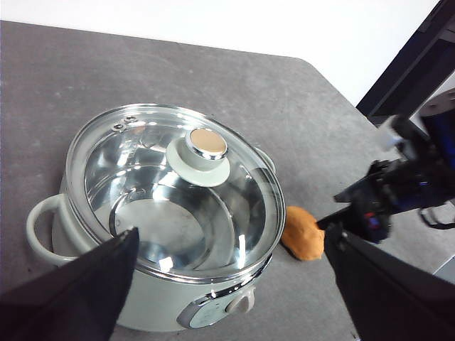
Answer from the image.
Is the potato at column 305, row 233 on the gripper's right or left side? right
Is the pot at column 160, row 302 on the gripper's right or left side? left
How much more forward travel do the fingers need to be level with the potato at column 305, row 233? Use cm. 31.0 cm
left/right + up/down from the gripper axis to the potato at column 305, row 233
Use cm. right by 11.0 cm, then down by 18.8 cm
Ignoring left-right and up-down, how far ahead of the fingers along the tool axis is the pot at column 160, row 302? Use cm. 12.1 cm
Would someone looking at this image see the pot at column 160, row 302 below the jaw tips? yes
